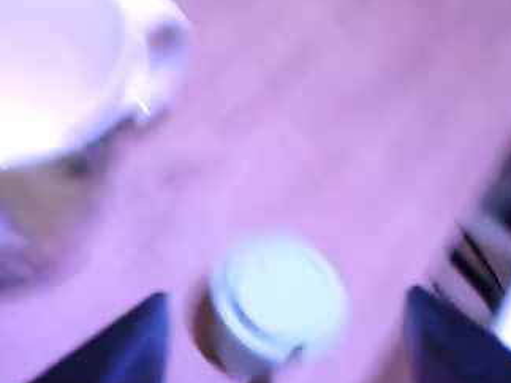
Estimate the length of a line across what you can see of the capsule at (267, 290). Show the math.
Physical size ≈ 3.4 cm
Endpoints: (249, 238), (291, 357)
Size in pixels = √((291 − 249)² + (357 − 238)²) = 126 px
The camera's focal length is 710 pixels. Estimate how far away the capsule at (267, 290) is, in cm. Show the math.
Depth = focal length × physical size ÷ size in pixels = 710 × 3.4 ÷ 126 = 19.2 cm
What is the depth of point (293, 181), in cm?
27.0
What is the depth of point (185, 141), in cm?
27.1
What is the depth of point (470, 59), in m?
0.34
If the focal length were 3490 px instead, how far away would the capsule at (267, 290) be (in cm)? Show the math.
Depth = focal length × physical size ÷ size in pixels = 3490 × 3.4 ÷ 126 = 94.2 cm
